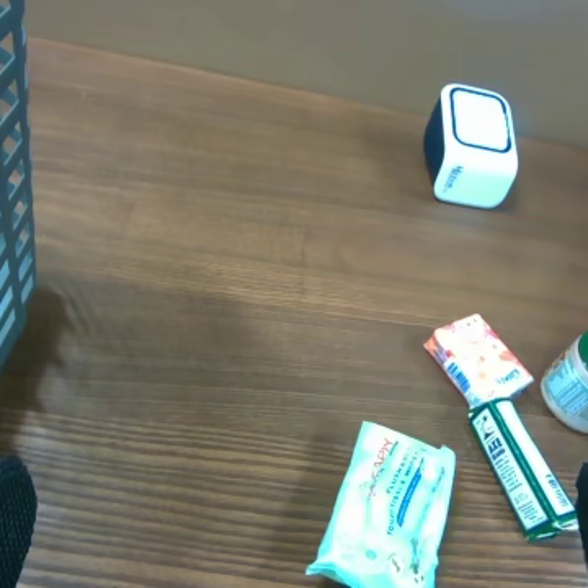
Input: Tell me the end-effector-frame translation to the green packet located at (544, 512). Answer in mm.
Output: 158 mm right, 214 mm down and 183 mm forward
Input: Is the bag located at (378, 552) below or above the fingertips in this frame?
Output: Below
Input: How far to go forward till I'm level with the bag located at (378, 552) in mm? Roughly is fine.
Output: 139 mm
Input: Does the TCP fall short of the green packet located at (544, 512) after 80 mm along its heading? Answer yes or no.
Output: Yes
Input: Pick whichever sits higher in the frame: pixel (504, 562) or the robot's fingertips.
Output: The robot's fingertips
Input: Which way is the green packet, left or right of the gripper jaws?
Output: Right
